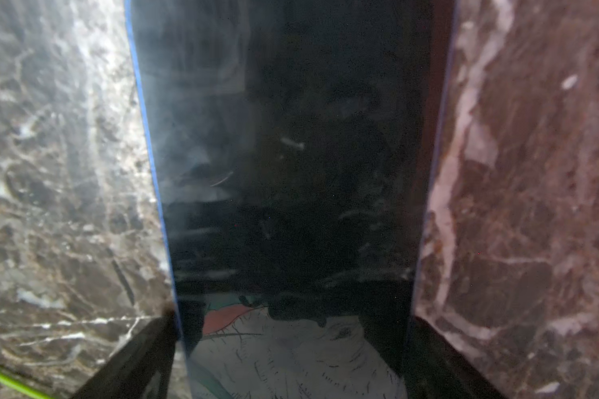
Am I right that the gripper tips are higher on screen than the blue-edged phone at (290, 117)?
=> No
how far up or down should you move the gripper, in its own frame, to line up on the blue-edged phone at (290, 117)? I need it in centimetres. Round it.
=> Up: 7 cm
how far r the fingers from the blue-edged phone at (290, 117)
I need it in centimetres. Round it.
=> Around 7 cm
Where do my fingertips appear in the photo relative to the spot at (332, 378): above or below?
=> Above
